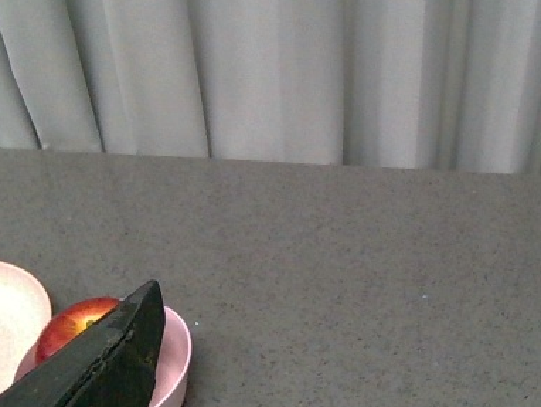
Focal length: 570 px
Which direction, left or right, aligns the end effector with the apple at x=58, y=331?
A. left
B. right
A
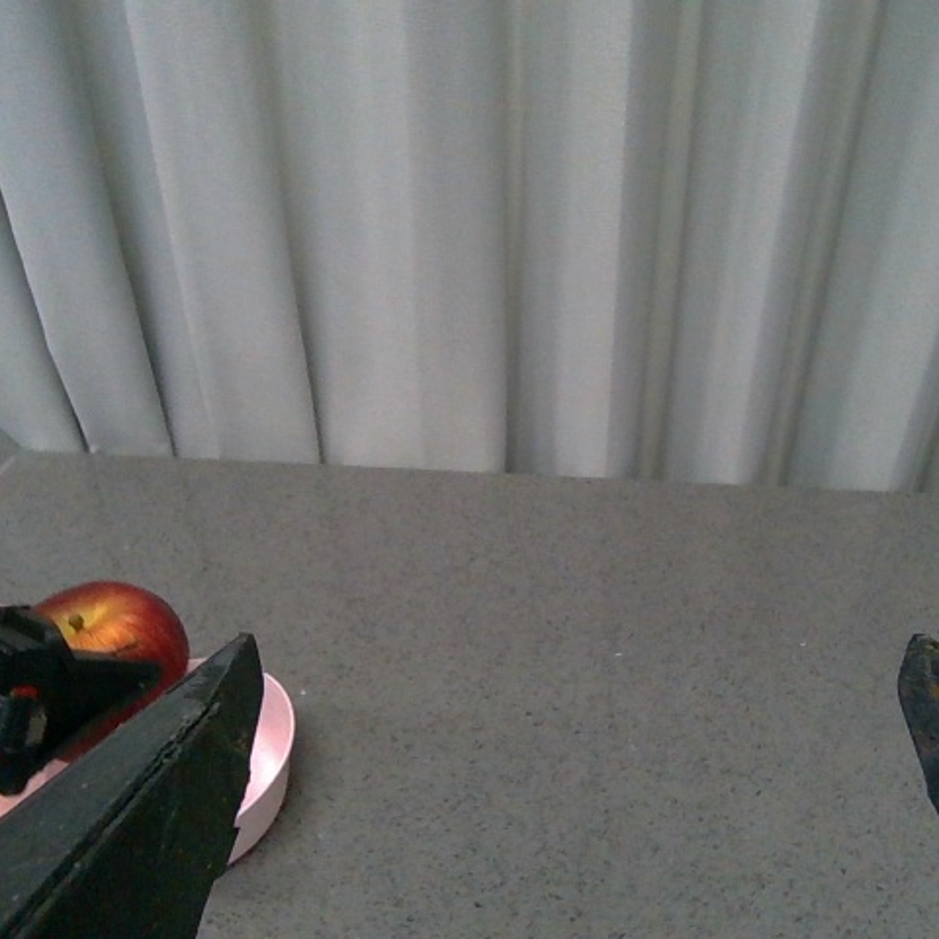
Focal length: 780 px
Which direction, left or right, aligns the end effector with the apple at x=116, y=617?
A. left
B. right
A
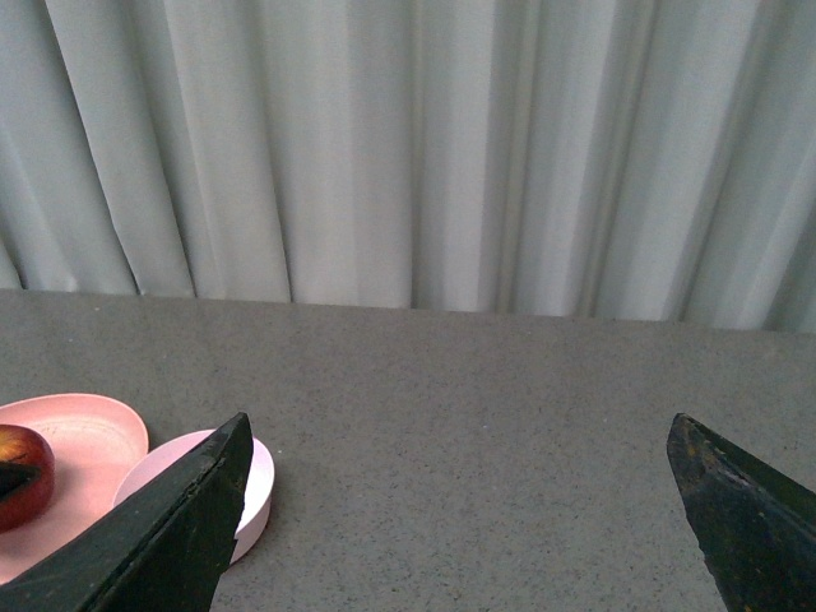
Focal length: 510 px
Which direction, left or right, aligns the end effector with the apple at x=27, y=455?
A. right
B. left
B
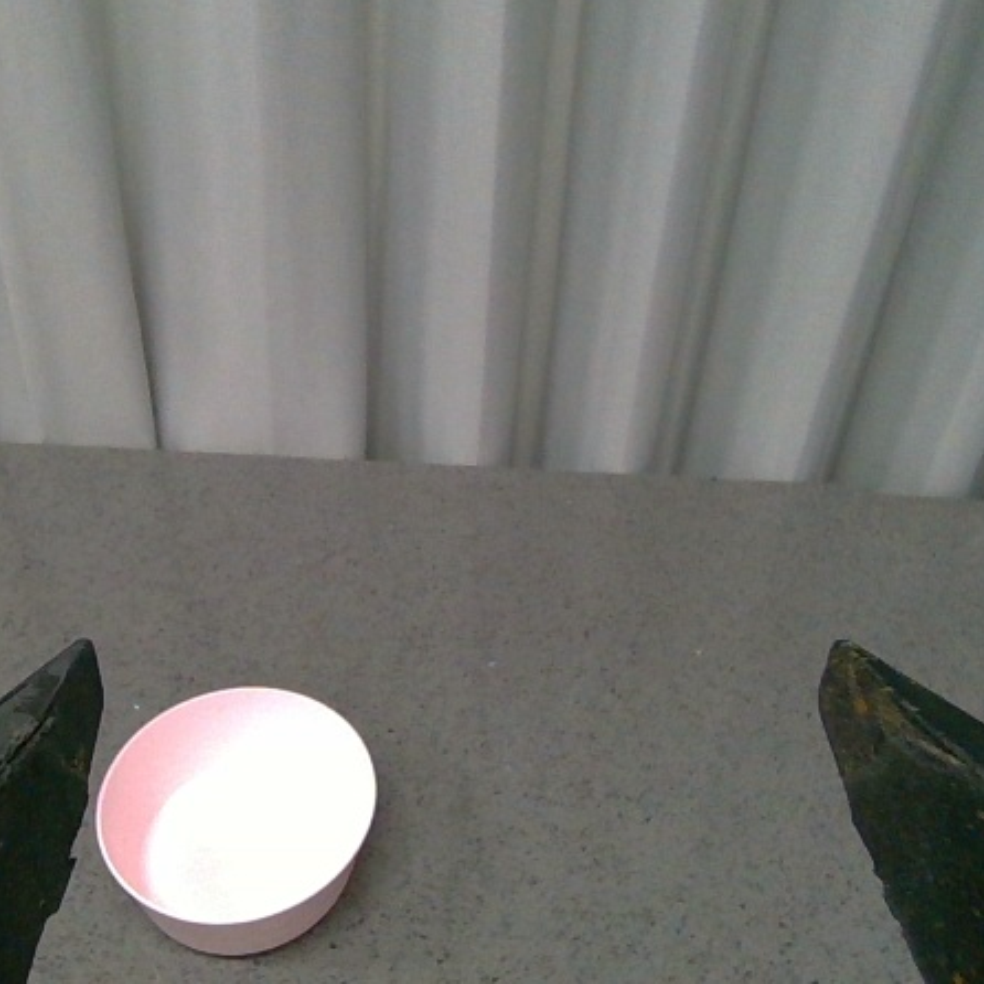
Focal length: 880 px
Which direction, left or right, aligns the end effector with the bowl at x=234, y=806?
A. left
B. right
A
